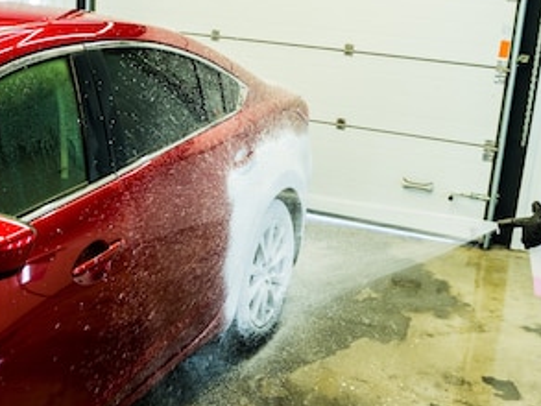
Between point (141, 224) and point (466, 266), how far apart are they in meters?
3.49

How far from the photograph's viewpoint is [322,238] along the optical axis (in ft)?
19.4

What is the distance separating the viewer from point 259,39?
6416 mm

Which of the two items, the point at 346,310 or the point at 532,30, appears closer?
the point at 346,310

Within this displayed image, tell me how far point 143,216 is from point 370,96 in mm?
3900

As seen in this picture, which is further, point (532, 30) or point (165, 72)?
point (532, 30)

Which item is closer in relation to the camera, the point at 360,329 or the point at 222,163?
the point at 222,163

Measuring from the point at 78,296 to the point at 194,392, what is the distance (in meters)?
1.41

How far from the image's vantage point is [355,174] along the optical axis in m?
6.35

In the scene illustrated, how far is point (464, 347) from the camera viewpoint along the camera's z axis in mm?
4287

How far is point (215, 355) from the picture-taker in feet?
12.7

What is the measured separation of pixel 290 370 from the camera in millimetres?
3850

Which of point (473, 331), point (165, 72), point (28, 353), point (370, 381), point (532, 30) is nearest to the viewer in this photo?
point (28, 353)

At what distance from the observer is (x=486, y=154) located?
5.94 meters

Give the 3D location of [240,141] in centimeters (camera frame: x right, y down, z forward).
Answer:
(-12, -26, 336)

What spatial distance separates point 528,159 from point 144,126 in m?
3.88

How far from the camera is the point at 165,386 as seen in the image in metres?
3.56

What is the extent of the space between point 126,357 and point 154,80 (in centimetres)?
100

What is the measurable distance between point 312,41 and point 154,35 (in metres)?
3.36

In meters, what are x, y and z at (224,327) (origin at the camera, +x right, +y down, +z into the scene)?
(-0.20, 0.53, 3.44)

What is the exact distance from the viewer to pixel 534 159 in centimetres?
588

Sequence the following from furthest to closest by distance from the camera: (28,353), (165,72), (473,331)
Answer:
(473,331) > (165,72) > (28,353)

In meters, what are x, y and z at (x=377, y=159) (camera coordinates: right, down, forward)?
(0.82, -0.33, 6.27)
